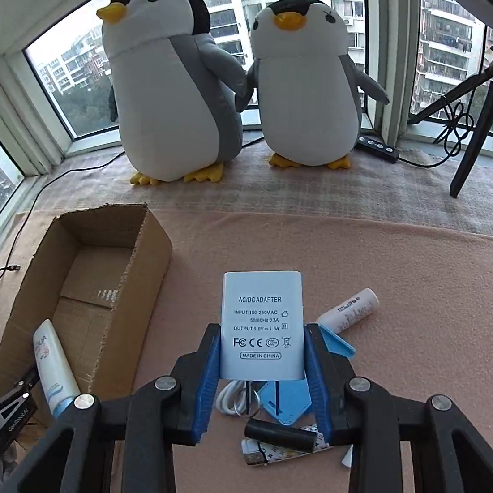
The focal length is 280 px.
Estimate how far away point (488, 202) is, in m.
0.270
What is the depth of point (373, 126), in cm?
34.6
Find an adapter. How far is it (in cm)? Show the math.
Position in the image: (261, 310)
Opposite edges: (262, 271), (262, 380)
Size in pixels = 380 - 271 = 109 px
Physical size ≈ 4.4 cm
Depth = focal length * physical size / size in pixels = 280 * 4.4 / 109 = 11.3 cm
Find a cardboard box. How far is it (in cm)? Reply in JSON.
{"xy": [95, 273], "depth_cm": 29.3}
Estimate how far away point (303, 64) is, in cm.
22.6
